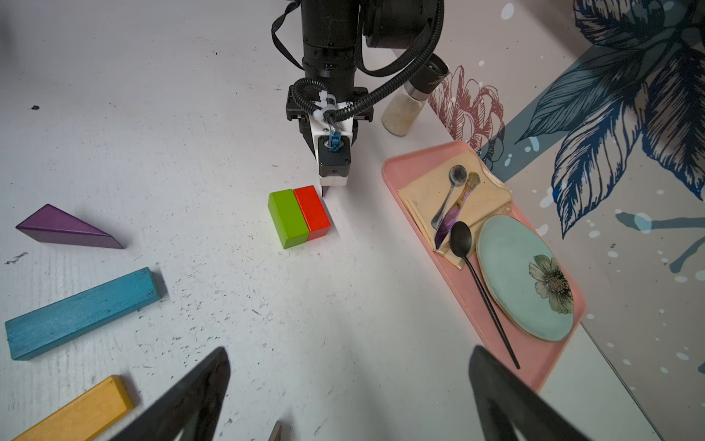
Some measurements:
How much further along its pointing direction must the tool tip go to reach the level of the teal plate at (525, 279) (meters)? A rough figure will do. Format: JSON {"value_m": 0.28}
Forward distance along the approach axis, fingertips to the black spoon (meters)? A rough figure will do. Format: JSON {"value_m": 0.29}
how much further does the gripper need to advance to be level with the pink tray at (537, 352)
[meters] A rough figure will do. Format: JSON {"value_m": 0.19}
can u tell if the teal plate is left or right of gripper
Format: JSON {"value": "right"}
gripper to the pink tray: go left or go right? Format: JSON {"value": "right"}
The black spoon is to the right of the end effector, true? Format: JSON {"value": true}
